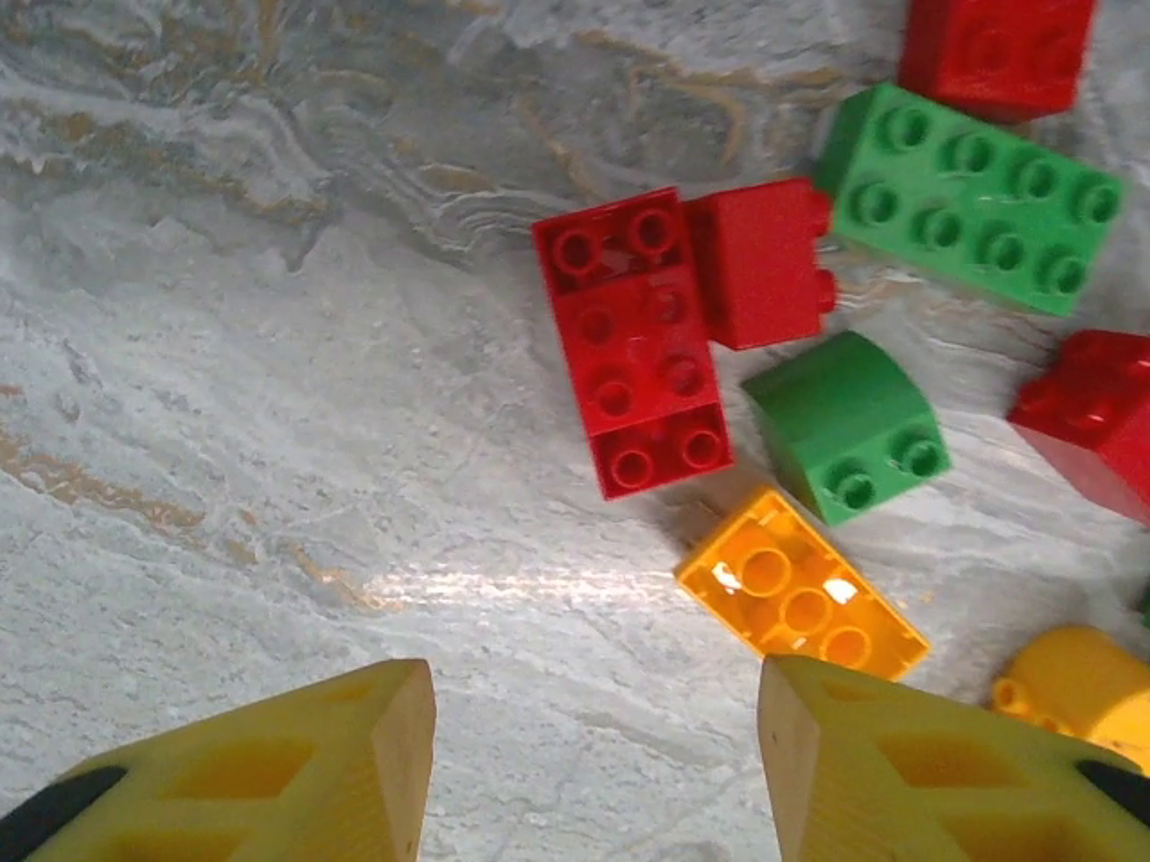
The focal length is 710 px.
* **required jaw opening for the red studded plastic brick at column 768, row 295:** 2.4 cm
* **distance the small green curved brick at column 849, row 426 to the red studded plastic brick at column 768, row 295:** 3.7 cm
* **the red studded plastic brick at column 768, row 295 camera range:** 14.1 cm
